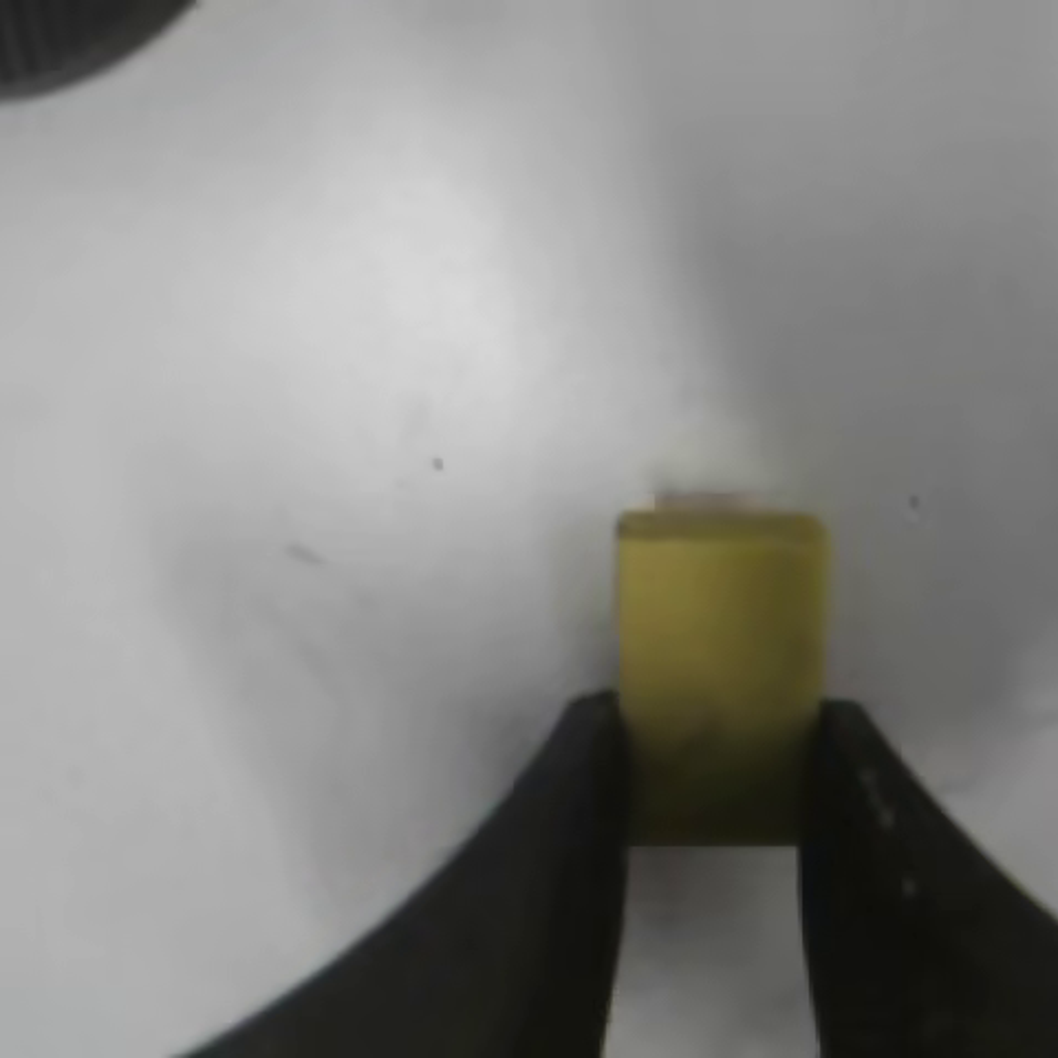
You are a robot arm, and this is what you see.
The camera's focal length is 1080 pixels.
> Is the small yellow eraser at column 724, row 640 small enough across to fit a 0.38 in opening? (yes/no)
No
